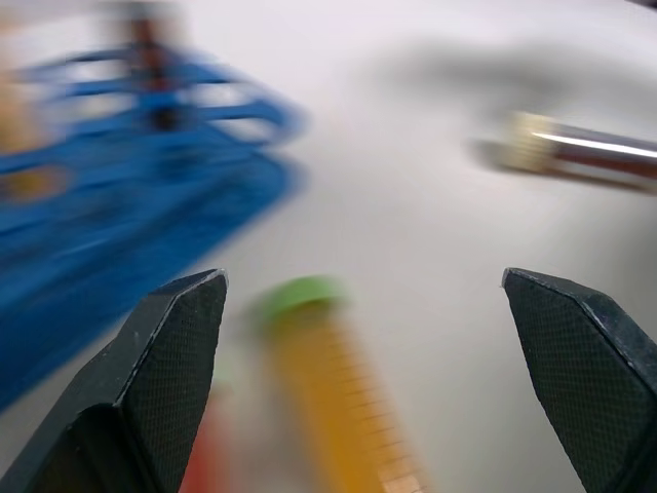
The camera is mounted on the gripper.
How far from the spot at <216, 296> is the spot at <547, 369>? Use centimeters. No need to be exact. The estimated distance from the spot at <216, 296> to the spot at <547, 369> is 7 cm.
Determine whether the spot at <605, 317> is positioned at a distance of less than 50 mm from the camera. No.
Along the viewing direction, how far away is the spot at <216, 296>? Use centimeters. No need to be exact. Seen from the camera, the spot at <216, 296> lies at a depth of 9 cm.
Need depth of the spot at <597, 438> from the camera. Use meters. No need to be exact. The spot at <597, 438> appears at a camera distance of 0.07 m.
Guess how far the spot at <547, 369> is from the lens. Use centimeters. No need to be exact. The spot at <547, 369> has a depth from the camera of 8 cm.
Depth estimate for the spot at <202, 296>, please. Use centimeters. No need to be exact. From where the picture was taken, the spot at <202, 296> is about 9 cm away.
